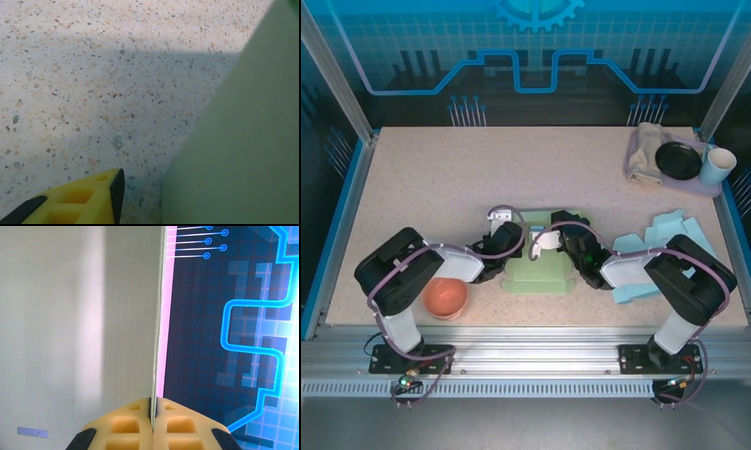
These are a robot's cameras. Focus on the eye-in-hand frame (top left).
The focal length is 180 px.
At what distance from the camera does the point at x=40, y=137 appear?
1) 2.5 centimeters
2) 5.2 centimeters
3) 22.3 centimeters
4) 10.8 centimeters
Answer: 4)
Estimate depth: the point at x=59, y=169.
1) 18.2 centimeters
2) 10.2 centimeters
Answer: 2)
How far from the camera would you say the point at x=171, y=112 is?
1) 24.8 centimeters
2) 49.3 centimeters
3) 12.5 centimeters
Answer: 3)
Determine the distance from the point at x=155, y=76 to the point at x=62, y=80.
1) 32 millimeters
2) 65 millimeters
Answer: 2)
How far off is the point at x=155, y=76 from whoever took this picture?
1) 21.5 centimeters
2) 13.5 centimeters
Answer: 2)
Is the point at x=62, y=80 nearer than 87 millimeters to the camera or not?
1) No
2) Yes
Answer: 1)
